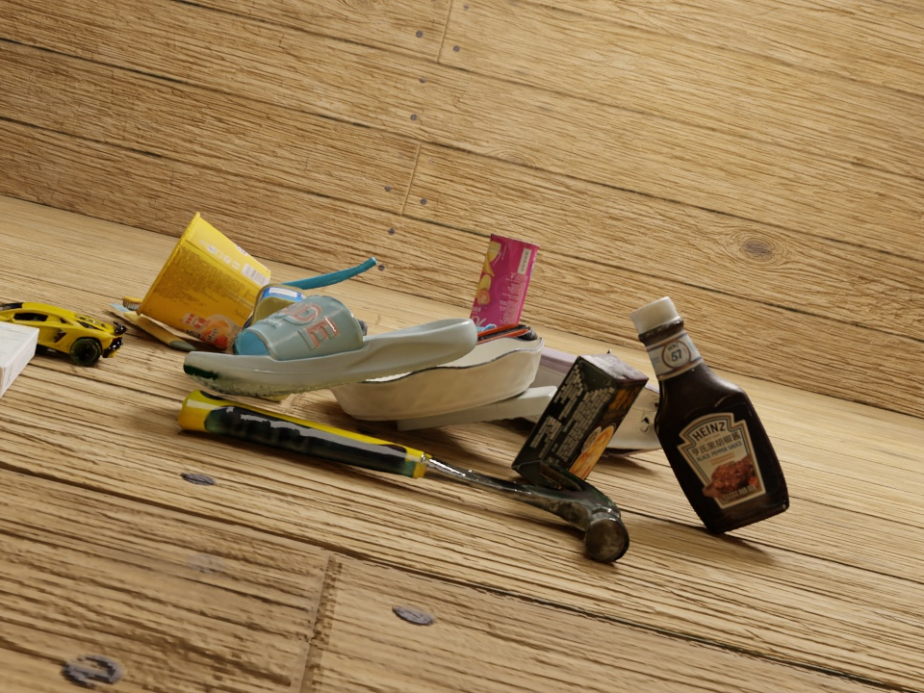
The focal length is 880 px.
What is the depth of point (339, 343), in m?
0.677
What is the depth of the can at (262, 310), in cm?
84.9
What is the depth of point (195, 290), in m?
0.957
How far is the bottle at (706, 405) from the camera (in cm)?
73.1
